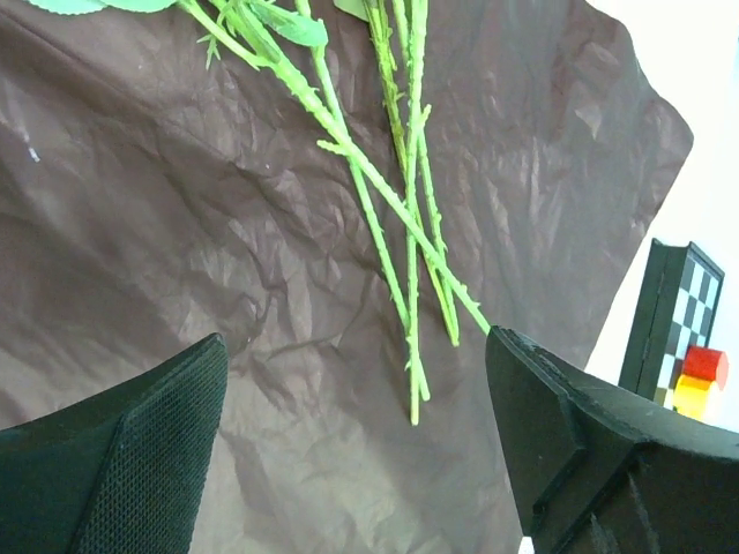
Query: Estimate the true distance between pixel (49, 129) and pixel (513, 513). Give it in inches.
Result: 16.7 inches
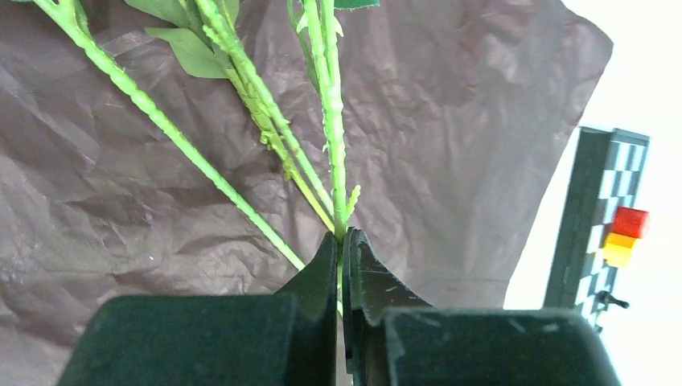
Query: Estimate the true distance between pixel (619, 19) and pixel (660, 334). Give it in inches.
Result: 19.4 inches
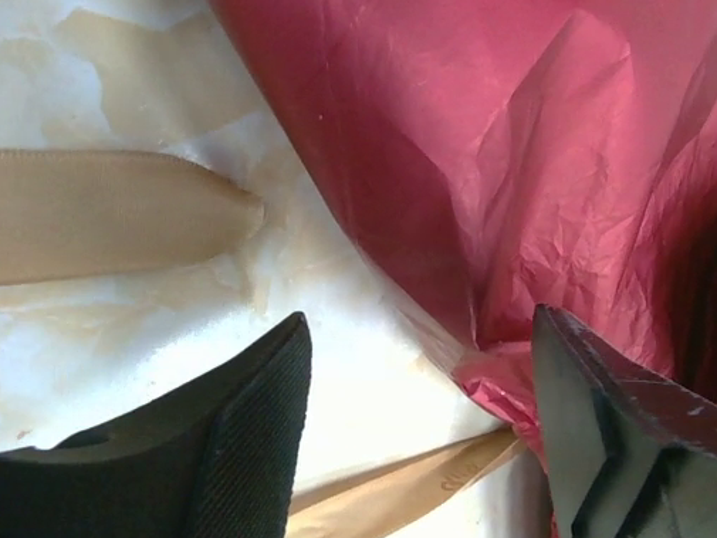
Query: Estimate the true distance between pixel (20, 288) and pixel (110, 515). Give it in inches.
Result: 3.6 inches
